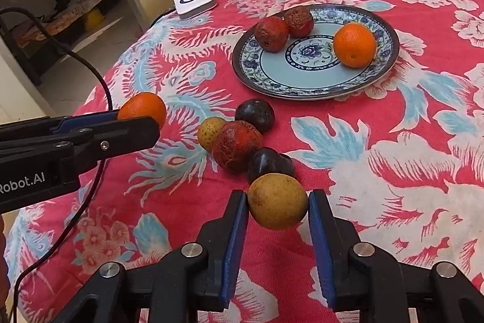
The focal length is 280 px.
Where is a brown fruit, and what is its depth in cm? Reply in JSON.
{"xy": [237, 139], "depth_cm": 15.9}
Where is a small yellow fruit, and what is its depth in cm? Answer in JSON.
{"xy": [277, 198], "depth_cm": 11.2}
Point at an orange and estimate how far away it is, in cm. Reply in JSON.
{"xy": [355, 44], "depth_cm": 19.6}
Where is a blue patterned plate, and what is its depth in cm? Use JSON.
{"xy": [307, 71], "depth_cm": 22.6}
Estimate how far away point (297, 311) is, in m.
0.12
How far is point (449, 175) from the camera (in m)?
0.14
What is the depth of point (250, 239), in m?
0.14
